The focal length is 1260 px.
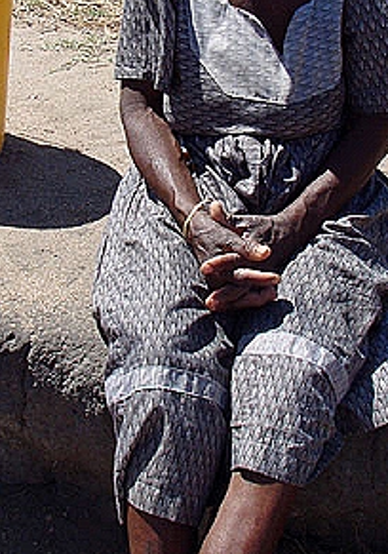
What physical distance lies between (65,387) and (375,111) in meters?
0.87

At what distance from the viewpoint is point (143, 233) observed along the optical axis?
102 inches

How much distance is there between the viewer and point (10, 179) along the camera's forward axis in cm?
336

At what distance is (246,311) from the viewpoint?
95.7 inches

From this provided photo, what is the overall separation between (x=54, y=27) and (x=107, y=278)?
236 cm

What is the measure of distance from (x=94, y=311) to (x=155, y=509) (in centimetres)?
50

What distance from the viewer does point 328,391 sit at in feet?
7.51

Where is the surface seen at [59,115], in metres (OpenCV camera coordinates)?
(-0.41, -0.50, 3.87)

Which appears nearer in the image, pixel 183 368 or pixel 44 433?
pixel 183 368

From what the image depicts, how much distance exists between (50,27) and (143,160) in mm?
2210

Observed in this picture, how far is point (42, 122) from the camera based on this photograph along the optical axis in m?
3.80

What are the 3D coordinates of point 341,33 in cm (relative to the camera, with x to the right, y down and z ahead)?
(31, -50, 259)

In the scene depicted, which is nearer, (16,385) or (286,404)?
(286,404)

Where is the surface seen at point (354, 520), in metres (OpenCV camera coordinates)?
(0.33, 0.51, 2.66)

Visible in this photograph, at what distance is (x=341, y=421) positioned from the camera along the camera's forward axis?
95.0 inches

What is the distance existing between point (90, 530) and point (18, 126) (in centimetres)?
138

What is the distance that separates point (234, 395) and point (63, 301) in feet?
2.08

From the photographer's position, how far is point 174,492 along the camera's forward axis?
2.23m

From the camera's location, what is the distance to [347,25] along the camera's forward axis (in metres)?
2.58

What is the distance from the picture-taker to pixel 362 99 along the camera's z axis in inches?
103
